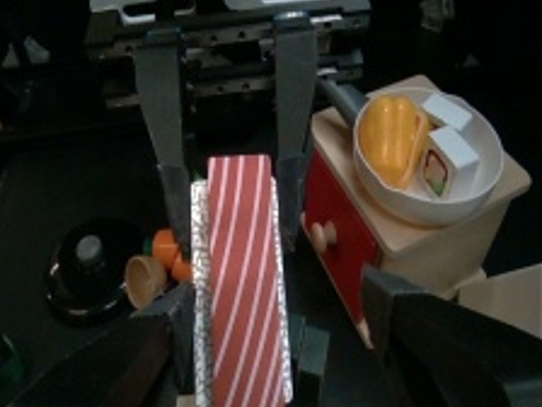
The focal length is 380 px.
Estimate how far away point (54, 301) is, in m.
0.424
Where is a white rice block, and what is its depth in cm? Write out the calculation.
Position in the image: (448, 163)
Opposite edges: (425, 157), (475, 172)
Span in the image = sqrt((475 - 425)**2 + (172 - 157)**2) = 52 px
Real span ~ 3.8 cm
Depth = focal length * real span / span in the image = 380 * 3.8 / 52 = 27.8 cm
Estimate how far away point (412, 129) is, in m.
0.301
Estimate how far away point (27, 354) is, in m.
0.403
